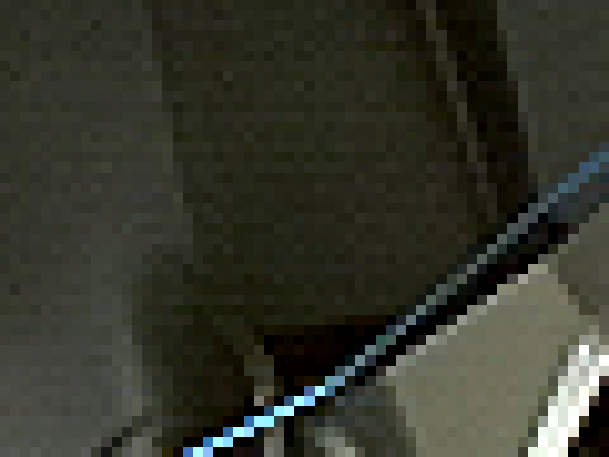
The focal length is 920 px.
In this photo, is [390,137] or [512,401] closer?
[512,401]

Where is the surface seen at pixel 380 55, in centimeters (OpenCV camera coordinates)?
(3.9, -9.1, 50.8)

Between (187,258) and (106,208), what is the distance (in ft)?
0.128

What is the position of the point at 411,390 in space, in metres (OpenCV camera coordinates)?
(0.035, 0.055, 0.312)

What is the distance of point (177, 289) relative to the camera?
1.210ft

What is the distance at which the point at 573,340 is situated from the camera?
27.4 cm

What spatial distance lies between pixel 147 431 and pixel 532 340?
151 millimetres

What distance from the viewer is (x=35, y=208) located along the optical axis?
354 mm

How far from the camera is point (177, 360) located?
0.361 meters

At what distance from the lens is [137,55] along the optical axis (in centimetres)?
38.7

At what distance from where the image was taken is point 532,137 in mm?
503

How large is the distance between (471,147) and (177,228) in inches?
7.91

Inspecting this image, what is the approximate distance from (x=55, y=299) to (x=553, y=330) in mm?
183

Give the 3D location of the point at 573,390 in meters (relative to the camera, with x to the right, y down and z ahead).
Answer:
(0.077, 0.048, 0.277)

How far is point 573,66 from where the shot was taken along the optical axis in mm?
526

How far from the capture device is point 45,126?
36.3cm

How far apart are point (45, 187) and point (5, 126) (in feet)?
0.095

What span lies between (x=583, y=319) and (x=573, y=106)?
0.895 ft

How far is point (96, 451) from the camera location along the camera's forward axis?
0.341 metres
